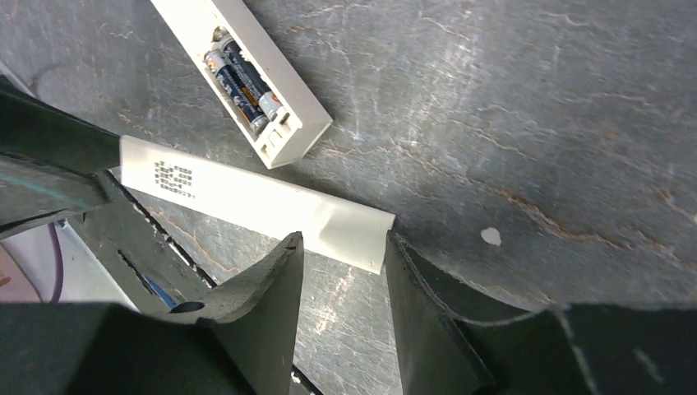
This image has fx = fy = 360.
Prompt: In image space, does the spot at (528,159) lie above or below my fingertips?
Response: above

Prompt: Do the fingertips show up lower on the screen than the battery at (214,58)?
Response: yes

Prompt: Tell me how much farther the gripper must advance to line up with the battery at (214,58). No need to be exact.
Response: 6 cm

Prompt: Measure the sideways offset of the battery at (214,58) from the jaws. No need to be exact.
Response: left 6 cm

